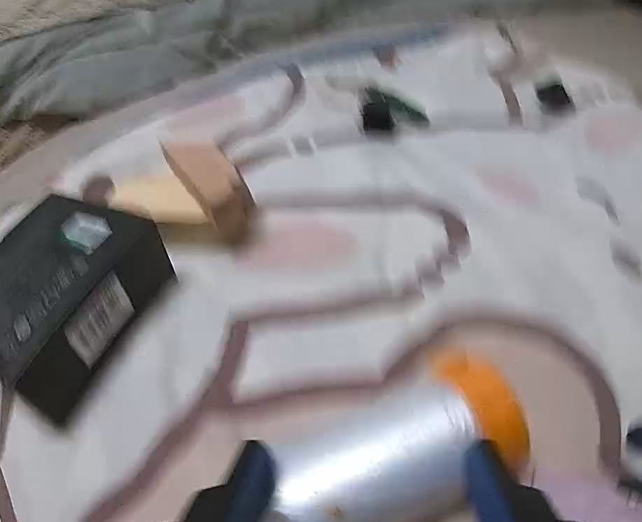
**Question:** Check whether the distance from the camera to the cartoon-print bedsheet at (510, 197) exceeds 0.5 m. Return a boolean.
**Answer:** False

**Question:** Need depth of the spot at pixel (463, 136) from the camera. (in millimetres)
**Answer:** 293 mm

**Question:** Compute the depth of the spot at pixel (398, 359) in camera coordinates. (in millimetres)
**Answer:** 165 mm

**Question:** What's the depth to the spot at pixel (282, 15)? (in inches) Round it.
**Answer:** 22 in

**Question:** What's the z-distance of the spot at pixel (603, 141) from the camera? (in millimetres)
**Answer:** 280 mm

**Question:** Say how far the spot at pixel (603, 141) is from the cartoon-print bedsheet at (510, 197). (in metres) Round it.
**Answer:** 0.13 m

